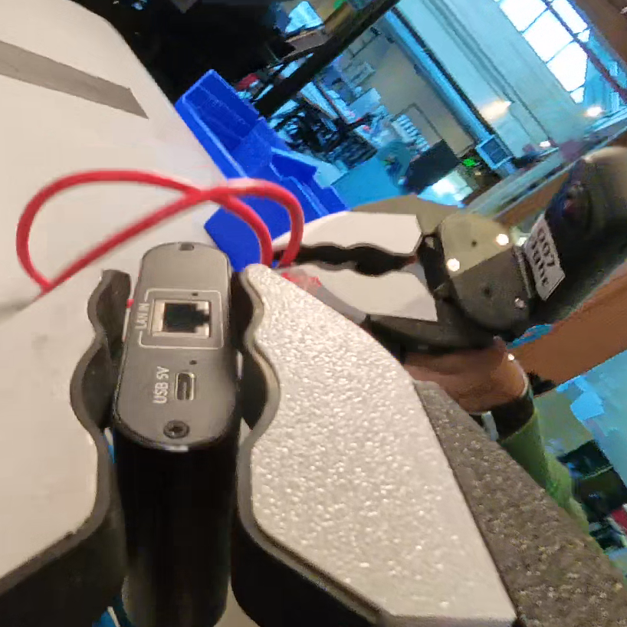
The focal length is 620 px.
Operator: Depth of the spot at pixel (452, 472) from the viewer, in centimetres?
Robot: 8.5 centimetres.
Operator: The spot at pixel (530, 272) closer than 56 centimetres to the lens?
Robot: Yep.
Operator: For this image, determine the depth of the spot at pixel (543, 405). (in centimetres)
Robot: 481.3 centimetres.
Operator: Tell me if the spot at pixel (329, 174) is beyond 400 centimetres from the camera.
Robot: Nope.
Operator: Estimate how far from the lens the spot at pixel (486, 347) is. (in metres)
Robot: 0.369 metres.
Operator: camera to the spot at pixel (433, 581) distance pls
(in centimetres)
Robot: 7.0 centimetres.
